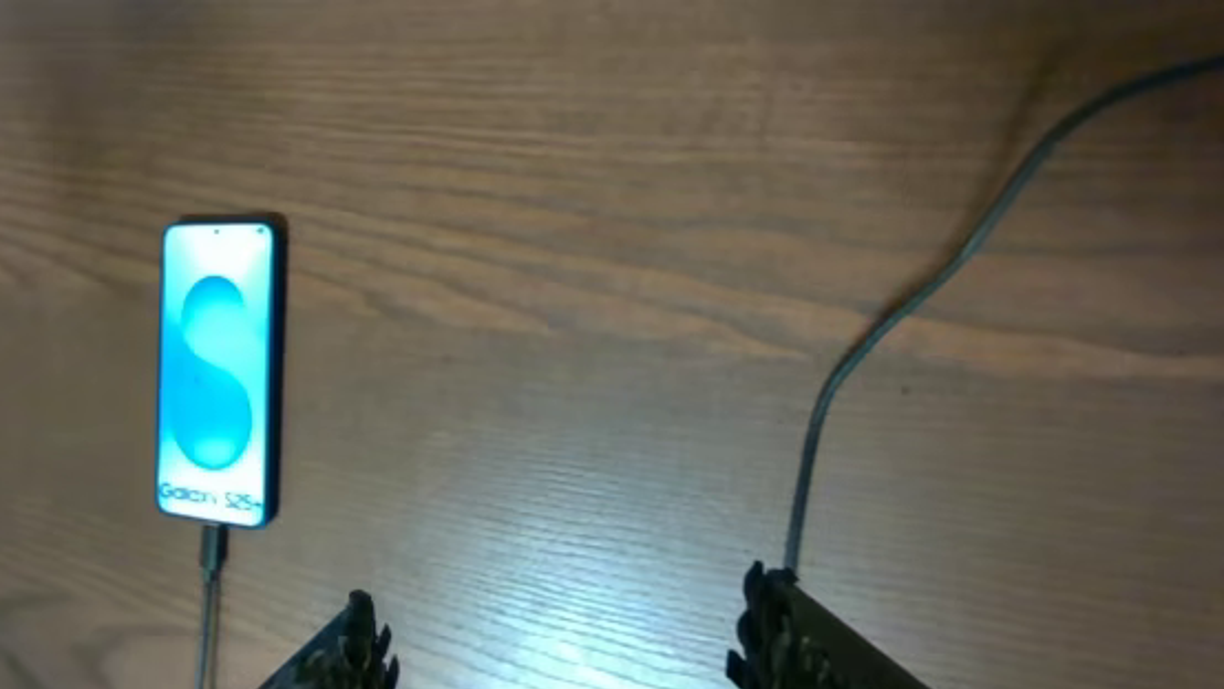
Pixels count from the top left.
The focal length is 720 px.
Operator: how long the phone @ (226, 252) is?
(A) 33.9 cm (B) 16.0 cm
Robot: (B) 16.0 cm
